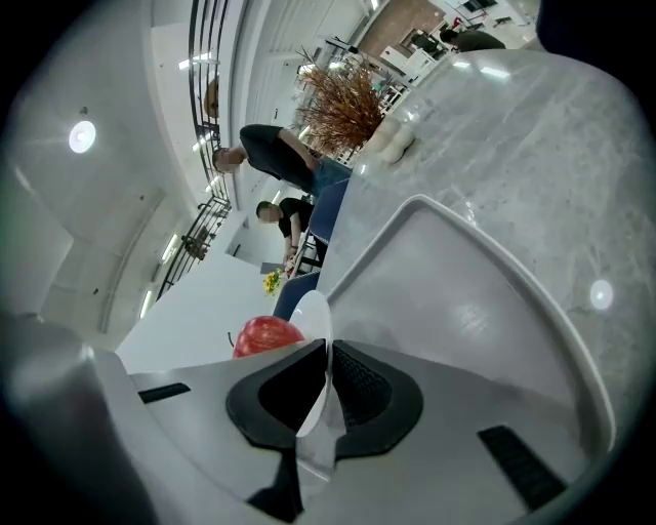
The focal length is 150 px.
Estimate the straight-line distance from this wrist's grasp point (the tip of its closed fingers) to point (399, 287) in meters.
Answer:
0.100

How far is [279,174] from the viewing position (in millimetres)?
1060

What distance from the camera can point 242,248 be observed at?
14.327ft

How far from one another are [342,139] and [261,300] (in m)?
2.852

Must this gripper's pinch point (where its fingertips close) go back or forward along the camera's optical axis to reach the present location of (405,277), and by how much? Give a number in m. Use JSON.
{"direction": "forward", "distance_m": 0.048}

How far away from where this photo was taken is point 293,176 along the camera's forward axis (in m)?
1.025

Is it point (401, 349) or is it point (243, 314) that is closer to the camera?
point (401, 349)

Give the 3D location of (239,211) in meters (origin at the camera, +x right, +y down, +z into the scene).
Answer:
(-2.634, -1.567, 4.030)

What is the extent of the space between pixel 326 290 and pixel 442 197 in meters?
0.306

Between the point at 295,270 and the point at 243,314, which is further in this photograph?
the point at 243,314

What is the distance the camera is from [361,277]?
230mm

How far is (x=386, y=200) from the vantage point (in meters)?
0.278

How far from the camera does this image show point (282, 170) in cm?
99.2

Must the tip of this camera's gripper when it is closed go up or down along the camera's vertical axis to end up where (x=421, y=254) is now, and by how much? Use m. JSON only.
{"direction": "up", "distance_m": 0.064}

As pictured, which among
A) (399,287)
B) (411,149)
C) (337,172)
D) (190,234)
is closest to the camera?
(399,287)

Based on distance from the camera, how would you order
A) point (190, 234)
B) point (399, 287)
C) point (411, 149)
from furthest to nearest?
point (190, 234) > point (411, 149) > point (399, 287)

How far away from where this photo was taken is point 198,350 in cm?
191.8

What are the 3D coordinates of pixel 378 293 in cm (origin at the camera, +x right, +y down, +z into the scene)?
(6.1, 3.5, 18.4)

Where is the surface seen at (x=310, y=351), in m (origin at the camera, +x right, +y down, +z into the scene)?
(-0.012, 0.054, 0.090)

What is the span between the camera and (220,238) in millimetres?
3586

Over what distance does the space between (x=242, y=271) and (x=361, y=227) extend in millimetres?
2884

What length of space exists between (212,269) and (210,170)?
2.811m

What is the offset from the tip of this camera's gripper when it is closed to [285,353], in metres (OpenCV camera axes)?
(-0.020, 0.001, -0.020)

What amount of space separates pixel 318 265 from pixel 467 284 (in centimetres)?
134.7

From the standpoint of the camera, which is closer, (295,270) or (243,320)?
(295,270)

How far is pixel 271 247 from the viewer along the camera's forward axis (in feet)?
15.509

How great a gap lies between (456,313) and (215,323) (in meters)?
3.059
